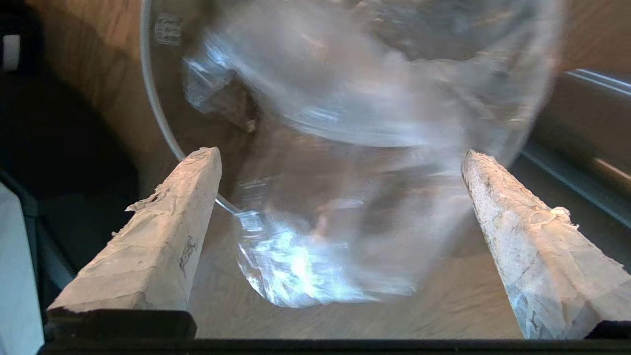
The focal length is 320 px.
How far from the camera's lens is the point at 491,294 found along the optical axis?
0.56 meters

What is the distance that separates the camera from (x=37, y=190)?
1.025ft

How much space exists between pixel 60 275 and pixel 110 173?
13.8 cm

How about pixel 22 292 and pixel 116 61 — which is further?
pixel 116 61

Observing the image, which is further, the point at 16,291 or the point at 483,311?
the point at 483,311

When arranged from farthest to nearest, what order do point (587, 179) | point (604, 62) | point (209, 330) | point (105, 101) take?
1. point (209, 330)
2. point (105, 101)
3. point (604, 62)
4. point (587, 179)

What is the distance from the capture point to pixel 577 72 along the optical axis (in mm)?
397

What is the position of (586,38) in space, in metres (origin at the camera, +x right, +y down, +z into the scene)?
(0.332, -0.172, 0.388)

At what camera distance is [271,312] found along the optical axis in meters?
0.65

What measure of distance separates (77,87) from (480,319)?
800mm

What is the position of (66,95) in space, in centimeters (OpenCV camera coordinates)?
(-36.7, -12.1, 46.7)

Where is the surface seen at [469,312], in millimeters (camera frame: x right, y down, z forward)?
(284, 248, 585)

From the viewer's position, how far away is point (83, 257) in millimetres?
399

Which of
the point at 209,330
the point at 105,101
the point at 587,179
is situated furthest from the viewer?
the point at 209,330

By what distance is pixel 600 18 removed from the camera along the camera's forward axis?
379 mm

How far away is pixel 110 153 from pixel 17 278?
0.19 meters

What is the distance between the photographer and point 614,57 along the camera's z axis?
0.39 m

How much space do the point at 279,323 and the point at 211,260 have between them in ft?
0.64

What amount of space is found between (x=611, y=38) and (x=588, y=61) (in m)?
0.03

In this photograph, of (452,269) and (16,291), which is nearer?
(16,291)

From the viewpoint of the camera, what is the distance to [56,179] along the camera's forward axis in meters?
0.34

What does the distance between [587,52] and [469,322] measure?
477 mm

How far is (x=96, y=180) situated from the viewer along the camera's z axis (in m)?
0.40
